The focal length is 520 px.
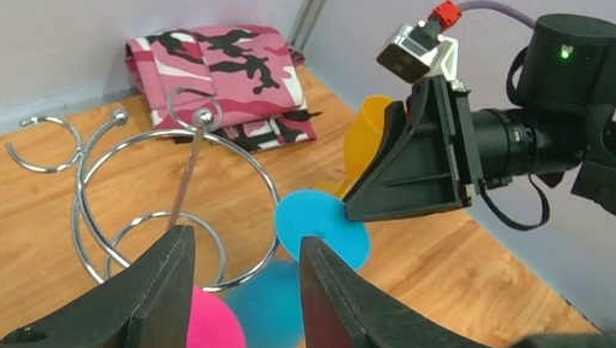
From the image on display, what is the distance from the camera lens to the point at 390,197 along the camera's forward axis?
396 millimetres

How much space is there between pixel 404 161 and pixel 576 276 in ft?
1.99

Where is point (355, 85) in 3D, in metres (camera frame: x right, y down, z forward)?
(0.086, -0.167, 1.002)

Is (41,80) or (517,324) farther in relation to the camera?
(517,324)

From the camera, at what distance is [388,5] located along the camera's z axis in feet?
2.96

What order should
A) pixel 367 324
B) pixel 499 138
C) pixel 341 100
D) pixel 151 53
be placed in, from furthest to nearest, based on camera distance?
pixel 341 100, pixel 151 53, pixel 499 138, pixel 367 324

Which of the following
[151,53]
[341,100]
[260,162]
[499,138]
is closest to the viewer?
[499,138]

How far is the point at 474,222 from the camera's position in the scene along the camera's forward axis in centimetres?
85.5

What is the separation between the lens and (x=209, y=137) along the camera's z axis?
740mm

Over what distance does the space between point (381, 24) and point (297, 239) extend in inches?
25.44

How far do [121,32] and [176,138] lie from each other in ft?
0.54

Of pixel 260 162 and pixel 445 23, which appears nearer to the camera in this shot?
pixel 445 23

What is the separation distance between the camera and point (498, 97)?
84.1 cm

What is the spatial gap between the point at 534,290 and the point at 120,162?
2.034 feet

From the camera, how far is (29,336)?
0.07 metres

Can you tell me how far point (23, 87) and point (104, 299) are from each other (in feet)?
2.14

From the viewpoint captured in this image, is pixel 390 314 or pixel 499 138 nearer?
pixel 390 314

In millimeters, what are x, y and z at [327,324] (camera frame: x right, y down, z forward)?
(3, 26, 93)

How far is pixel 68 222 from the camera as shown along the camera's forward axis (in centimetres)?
57.0

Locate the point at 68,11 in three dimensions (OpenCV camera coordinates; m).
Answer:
(-0.294, -0.199, 0.607)

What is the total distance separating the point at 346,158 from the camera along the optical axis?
69.5 cm

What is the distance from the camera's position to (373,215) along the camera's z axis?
393 millimetres

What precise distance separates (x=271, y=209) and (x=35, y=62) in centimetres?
35.9
